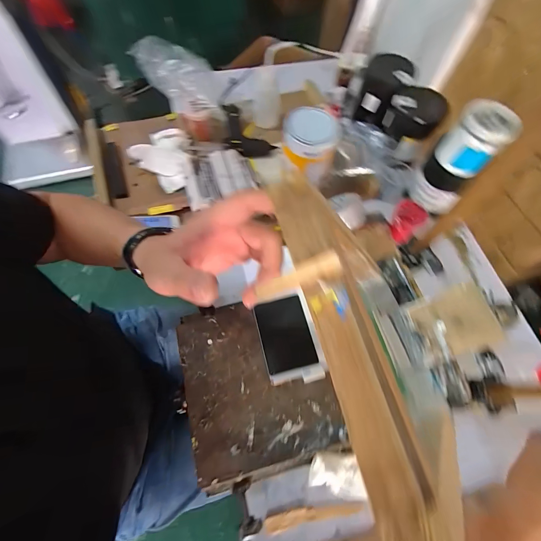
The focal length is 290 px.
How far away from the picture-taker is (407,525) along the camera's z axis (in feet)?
0.374

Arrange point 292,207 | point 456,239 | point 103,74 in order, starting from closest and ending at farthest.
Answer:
1. point 292,207
2. point 456,239
3. point 103,74

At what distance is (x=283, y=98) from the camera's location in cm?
81.7

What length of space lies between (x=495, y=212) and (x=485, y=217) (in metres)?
0.040

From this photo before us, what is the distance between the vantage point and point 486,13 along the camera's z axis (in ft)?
3.106

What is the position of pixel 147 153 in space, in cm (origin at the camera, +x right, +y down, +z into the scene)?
(-27.3, -25.9, 64.2)

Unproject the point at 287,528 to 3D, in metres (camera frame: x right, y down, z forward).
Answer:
(0.024, 0.379, 0.425)

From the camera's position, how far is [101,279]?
130.6 centimetres

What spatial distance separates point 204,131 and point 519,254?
1.321 metres

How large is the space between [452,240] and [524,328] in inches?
9.52

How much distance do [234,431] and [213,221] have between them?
1.101ft

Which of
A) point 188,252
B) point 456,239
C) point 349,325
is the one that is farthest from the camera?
point 456,239

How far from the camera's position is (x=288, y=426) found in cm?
42.3

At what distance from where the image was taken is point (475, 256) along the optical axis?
61.2cm

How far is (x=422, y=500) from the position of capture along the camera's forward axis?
11.4cm

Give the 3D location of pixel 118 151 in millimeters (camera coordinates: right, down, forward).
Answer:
(-345, -270, 657)

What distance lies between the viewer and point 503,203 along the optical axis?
119.5 cm

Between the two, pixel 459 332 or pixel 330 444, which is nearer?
pixel 459 332

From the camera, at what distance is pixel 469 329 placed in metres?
0.326

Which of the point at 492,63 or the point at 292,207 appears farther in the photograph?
the point at 492,63

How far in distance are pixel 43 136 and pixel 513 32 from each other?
1905 mm

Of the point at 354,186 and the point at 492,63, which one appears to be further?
the point at 492,63

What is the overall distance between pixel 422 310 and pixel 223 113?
0.658 meters
